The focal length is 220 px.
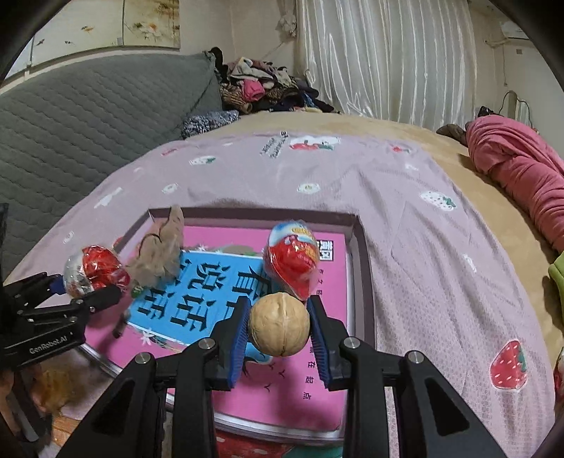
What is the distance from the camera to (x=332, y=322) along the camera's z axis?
0.089 m

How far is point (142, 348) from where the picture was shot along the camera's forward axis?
15.9 centimetres

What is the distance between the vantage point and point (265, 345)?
9.8 centimetres

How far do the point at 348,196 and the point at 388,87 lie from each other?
2.304 metres

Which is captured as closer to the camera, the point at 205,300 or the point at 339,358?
the point at 339,358

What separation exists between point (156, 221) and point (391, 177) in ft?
1.387

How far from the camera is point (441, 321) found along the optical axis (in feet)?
0.505

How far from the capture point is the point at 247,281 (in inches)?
8.53

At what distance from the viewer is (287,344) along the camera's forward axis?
0.096m

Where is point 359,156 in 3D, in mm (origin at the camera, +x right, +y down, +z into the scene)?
(186, -211, 453)

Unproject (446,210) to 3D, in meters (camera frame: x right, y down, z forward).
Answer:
(0.282, -0.061, 0.283)

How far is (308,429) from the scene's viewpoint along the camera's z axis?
109 millimetres

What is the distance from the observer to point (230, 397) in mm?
131

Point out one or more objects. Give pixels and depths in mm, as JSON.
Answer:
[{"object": "walnut", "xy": [279, 325], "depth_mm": 98}]

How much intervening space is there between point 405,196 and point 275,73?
72.44 inches

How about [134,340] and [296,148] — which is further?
[296,148]

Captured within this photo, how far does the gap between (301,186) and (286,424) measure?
31.9cm

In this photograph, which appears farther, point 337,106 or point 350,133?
point 337,106
